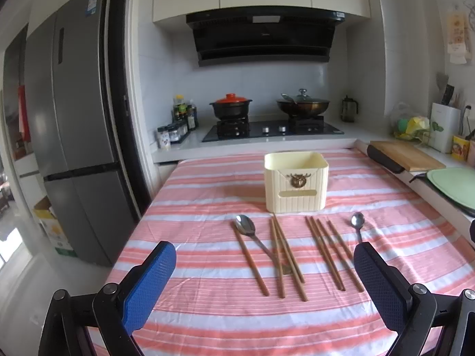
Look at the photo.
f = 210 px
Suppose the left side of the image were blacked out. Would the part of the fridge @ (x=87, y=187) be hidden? yes
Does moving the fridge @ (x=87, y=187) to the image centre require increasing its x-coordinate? yes
